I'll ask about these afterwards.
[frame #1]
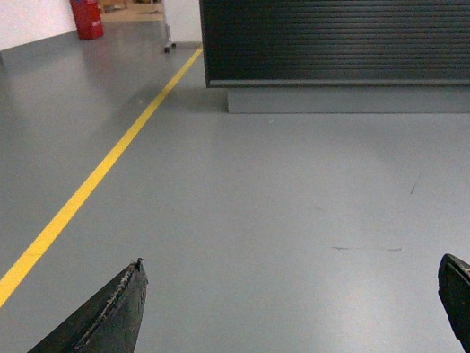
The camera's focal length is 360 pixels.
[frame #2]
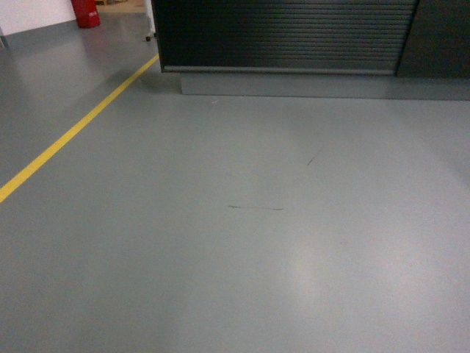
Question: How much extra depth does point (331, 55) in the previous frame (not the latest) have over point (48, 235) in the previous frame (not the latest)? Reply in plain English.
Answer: The distance from the camera to point (331, 55) in the previous frame (not the latest) exceeds that to point (48, 235) in the previous frame (not the latest) by 1.9 feet.

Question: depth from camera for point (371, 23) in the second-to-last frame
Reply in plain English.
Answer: The distance from the camera to point (371, 23) in the second-to-last frame is 5.2 feet.

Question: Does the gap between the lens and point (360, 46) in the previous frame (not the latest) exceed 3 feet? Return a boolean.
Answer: True

